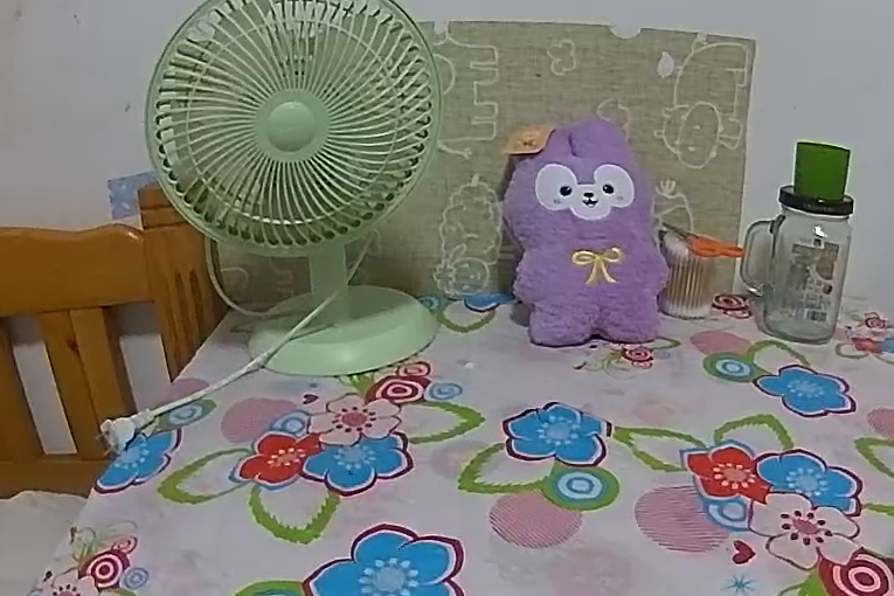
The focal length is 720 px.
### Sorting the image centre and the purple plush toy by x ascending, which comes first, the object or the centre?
The centre.

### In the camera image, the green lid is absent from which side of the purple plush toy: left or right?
Left.

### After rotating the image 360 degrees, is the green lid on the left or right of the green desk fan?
Right.

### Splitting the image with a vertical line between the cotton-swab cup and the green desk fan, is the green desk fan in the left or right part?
Left.

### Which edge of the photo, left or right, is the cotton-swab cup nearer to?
Right.

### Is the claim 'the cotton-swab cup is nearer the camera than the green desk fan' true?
No.

